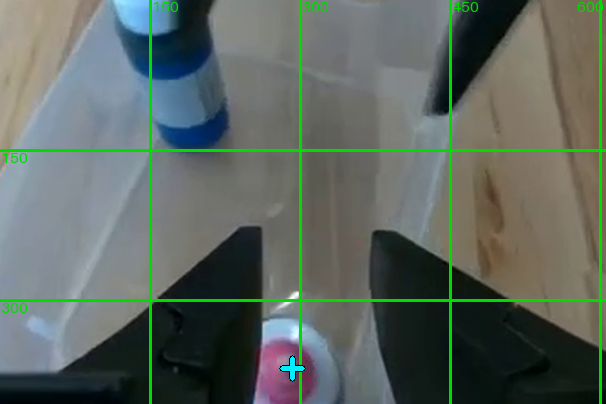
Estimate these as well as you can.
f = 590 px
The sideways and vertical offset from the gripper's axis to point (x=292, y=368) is three millimetres left and one hundred millimetres down.
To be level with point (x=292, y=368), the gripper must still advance ninety millimetres.
